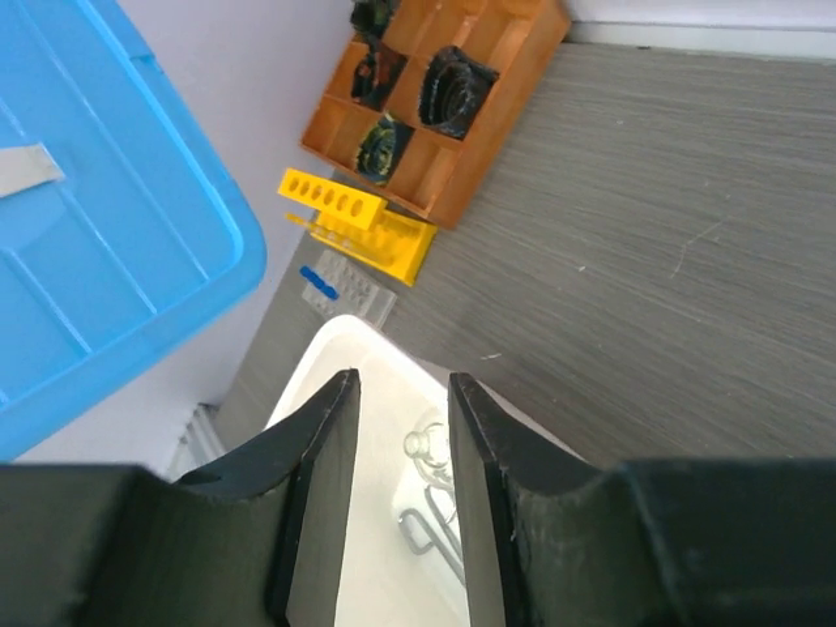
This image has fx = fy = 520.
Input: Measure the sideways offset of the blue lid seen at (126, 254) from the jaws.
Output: 15.1 centimeters to the left
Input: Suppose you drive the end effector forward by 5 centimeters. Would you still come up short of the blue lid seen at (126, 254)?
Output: Yes
